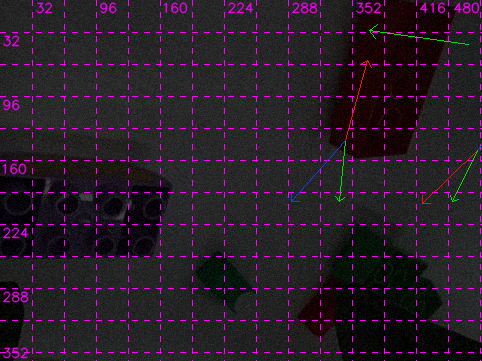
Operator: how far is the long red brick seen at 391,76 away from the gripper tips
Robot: Around 13.5 cm.
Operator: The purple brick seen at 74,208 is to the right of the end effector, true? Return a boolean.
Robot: False
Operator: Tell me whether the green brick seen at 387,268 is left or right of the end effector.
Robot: Right.
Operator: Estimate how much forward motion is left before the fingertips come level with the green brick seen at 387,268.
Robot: Around 8.4 cm.
